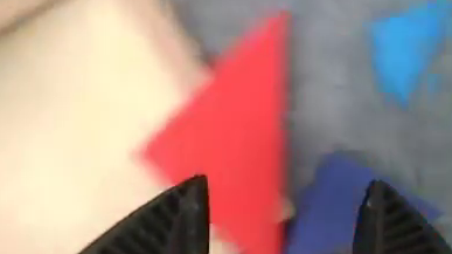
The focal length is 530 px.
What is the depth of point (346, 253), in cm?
19.9
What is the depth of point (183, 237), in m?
0.110
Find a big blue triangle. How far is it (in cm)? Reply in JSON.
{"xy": [322, 228], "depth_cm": 19.2}
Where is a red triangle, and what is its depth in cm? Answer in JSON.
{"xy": [223, 135], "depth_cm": 18.8}
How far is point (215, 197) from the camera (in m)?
0.187
